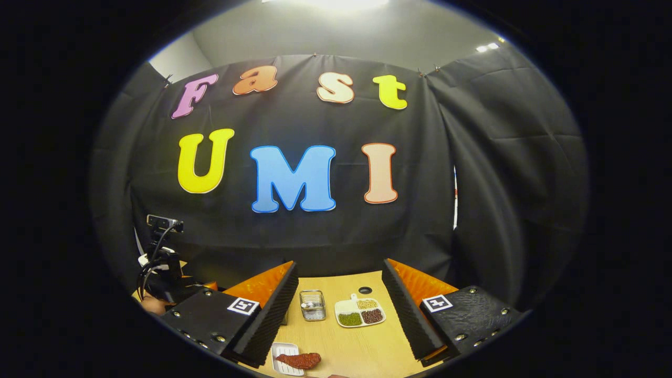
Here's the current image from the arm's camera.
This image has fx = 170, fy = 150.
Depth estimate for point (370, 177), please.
Around 70.7 centimeters.

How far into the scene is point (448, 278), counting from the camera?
Around 65.9 centimeters.

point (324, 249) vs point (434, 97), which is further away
Point (434, 97).

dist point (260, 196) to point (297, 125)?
Around 36.1 centimeters.

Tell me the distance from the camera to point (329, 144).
Around 67.1 centimeters.

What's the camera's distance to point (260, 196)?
Around 60.6 centimeters.

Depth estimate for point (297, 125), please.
Around 63.6 centimeters.

